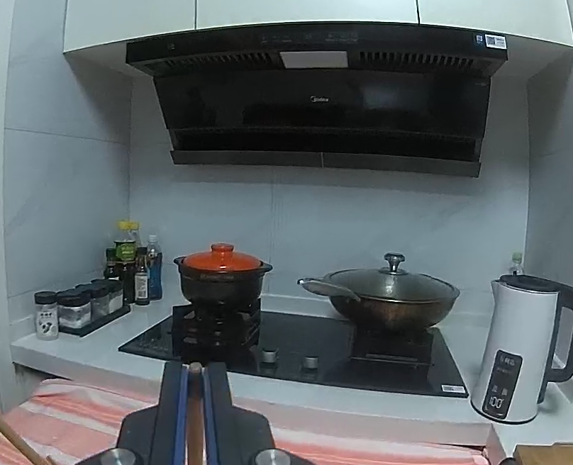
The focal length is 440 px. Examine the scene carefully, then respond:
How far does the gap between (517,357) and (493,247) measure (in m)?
0.571

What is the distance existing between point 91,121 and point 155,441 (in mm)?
1133

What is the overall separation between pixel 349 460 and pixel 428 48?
29.46 inches

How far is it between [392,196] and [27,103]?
3.047 ft

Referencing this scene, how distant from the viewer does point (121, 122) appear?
119.1cm

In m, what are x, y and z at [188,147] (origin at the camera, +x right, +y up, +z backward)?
(-0.259, 0.232, -1.149)

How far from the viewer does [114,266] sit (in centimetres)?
113.4

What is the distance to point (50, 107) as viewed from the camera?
34.90 inches

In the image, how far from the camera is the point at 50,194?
2.994ft

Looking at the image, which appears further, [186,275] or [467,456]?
[186,275]

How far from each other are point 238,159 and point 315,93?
0.314 m

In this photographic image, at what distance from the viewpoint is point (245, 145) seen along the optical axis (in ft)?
3.681

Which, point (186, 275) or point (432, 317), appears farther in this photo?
point (186, 275)

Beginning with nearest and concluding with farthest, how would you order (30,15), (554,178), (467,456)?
(467,456)
(30,15)
(554,178)

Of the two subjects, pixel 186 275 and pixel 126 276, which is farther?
pixel 126 276

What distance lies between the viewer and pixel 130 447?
78mm

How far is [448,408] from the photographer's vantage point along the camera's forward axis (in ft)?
2.210

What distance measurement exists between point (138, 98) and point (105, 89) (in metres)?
0.144

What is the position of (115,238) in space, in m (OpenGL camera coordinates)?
(-0.492, -0.015, -1.193)

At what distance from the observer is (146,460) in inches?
2.94

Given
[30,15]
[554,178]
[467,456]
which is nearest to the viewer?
[467,456]

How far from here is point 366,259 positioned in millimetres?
1180

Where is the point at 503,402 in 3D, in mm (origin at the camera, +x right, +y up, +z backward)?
(367, -262, -612)
